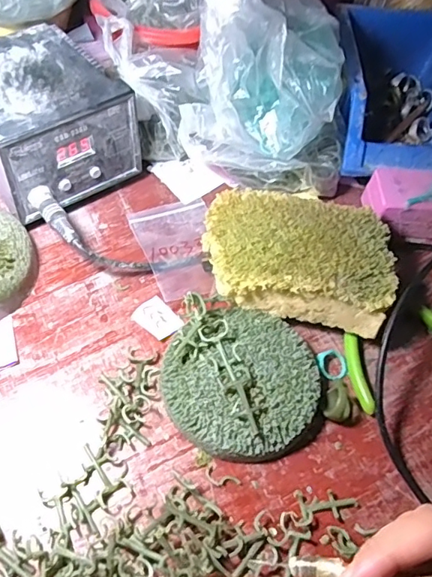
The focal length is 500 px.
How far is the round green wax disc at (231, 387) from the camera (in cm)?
33.9
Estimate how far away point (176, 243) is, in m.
0.407
